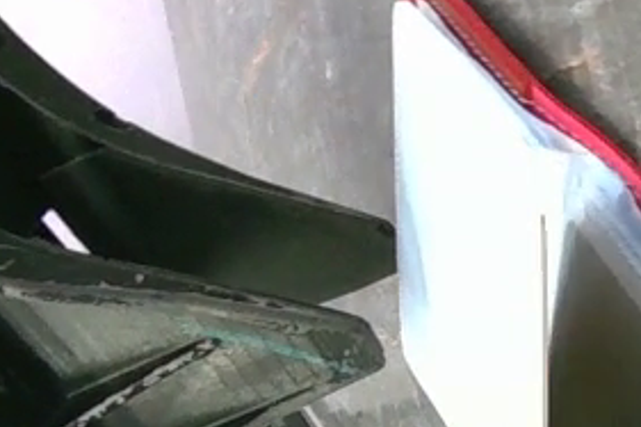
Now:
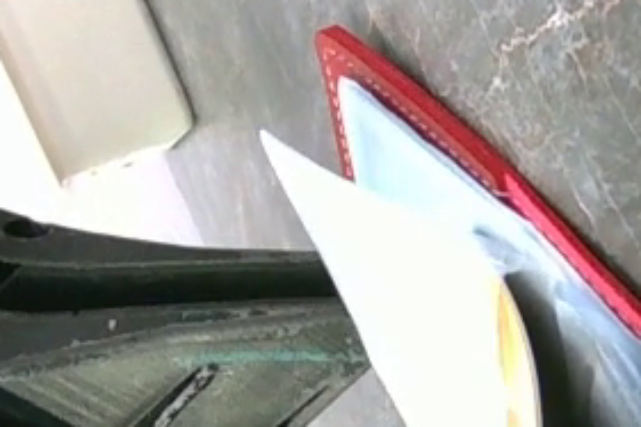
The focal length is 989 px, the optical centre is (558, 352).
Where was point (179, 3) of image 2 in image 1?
out of view
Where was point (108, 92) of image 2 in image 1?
out of view
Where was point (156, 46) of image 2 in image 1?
out of view
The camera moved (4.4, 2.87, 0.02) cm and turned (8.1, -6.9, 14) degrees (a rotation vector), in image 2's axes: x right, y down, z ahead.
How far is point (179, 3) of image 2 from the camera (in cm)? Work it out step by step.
Same point in image 1: out of view, so can't triangulate
Depth by eye ≈ 32.5 cm
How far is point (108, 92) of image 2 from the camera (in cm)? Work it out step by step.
Same point in image 1: out of view, so can't triangulate
Depth by eye ≈ 38.6 cm
